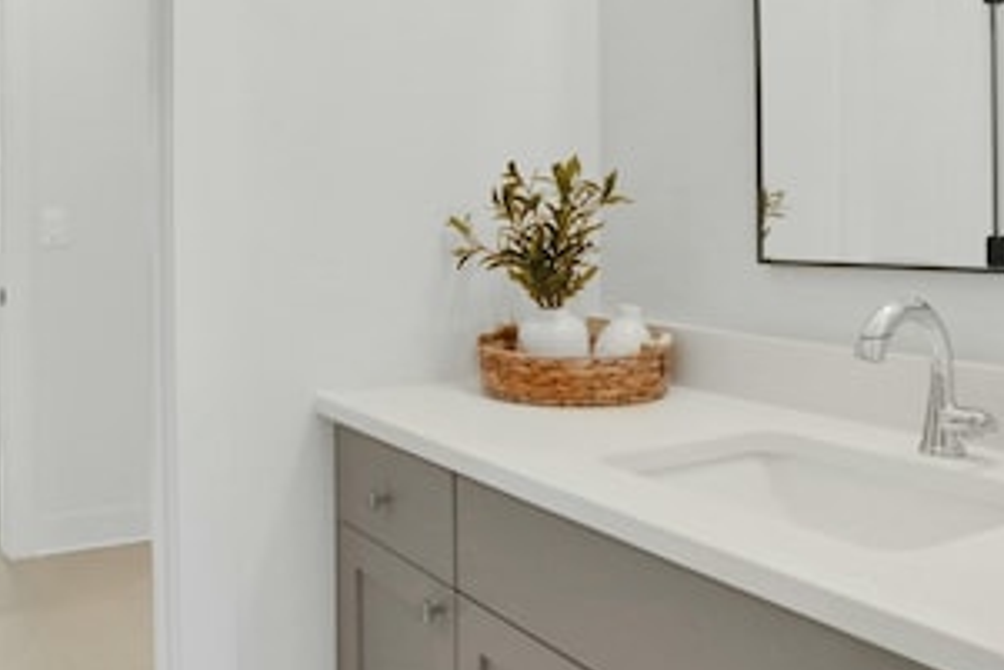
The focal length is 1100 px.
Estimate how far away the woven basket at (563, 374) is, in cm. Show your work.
Edges: (476, 363), (671, 368)
True span ≈ 29.9 cm
Span in pixels = √((671 - 476)² + (368 - 363)²) = 195 px
Depth = focal length × true span / span in pixels = 1100 × 29.9 / 195 = 168.7 cm
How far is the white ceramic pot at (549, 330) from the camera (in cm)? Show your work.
Edges: (516, 333), (590, 333)
True span ≈ 11.5 cm
Span in pixels = 590 - 516 = 74 px
Depth = focal length × true span / span in pixels = 1100 × 11.5 / 74 = 170.9 cm
